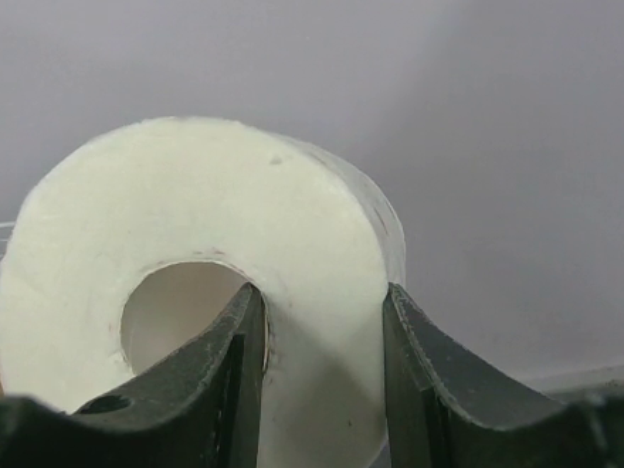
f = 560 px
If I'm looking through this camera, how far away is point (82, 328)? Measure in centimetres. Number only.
14.4
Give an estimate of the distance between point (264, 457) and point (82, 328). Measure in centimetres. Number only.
5.7
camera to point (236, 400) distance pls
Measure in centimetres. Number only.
9.5
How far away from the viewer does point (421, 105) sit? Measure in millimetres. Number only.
506
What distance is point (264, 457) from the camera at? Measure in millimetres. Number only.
142
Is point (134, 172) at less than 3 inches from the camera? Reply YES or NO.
NO
